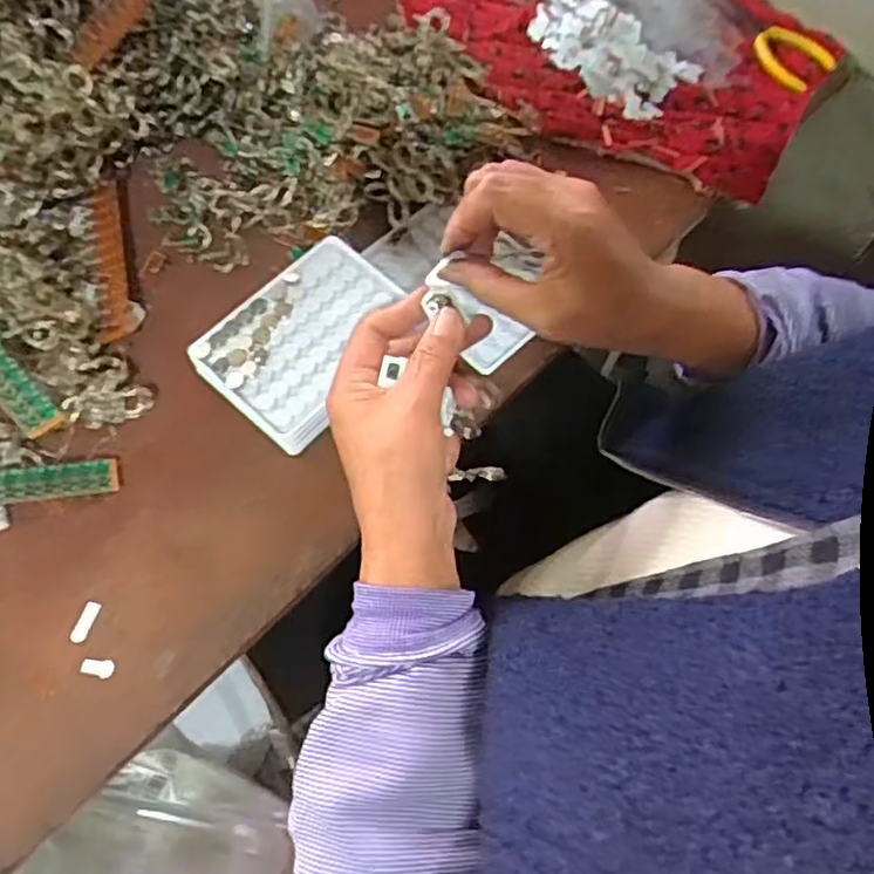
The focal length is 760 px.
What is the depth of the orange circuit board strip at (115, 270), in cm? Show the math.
Edges: (109, 181), (124, 339)
True span ≈ 10.8 cm
Span in the image = sqrt((124 - 109)^2 + (339 - 181)^2) = 159 px
Distance = focal length * true span / span in the image = 760 * 10.8 / 159 = 51.6 cm
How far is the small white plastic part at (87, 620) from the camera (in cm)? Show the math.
Edges: (96, 602), (74, 644)
True span ≈ 2.8 cm
Span in the image = sqrt((96 - 74)^2 + (644 - 602)^2) = 47 px
Distance = focal length * true span / span in the image = 760 * 2.8 / 47 = 45.3 cm
